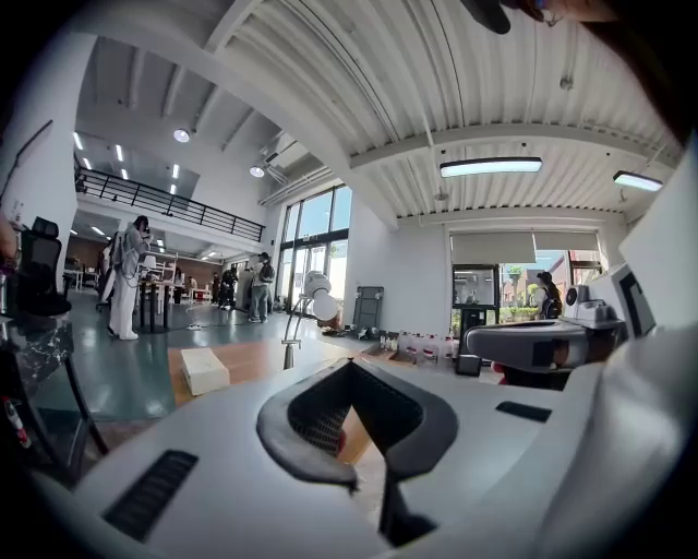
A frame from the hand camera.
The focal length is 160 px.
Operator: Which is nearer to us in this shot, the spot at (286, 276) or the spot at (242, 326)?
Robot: The spot at (242, 326).
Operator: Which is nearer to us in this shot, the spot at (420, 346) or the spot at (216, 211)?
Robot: The spot at (420, 346).
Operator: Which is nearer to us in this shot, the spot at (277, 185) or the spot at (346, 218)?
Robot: The spot at (346, 218).
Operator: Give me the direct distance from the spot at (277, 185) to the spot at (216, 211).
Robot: 2.67 metres.
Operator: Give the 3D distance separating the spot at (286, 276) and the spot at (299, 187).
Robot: 3.33 metres.
